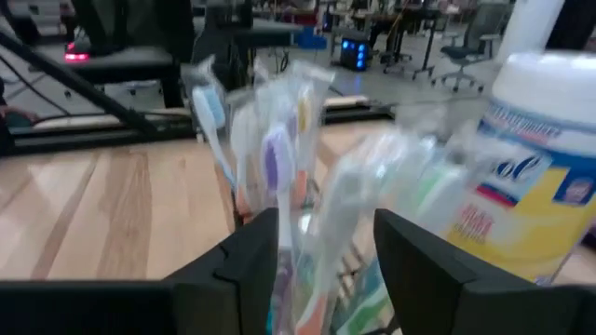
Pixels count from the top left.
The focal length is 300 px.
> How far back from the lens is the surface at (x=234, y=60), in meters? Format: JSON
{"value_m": 0.517}
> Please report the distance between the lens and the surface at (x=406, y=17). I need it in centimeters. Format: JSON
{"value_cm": 463.7}
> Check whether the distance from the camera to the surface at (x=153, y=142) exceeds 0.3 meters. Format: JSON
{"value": true}
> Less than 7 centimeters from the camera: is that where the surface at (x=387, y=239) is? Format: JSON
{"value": false}
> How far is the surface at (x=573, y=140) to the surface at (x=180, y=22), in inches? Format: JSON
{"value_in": 11.7}
